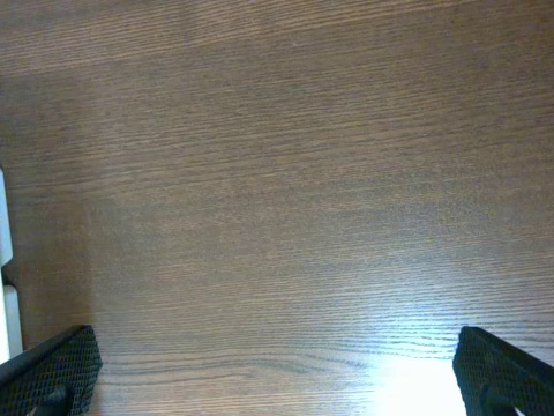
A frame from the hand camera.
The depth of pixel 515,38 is 28 cm.
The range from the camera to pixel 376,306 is 31 cm.
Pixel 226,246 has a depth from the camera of 31 cm.
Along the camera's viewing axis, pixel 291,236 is 30 cm out.
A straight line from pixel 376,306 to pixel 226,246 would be 13 cm long.
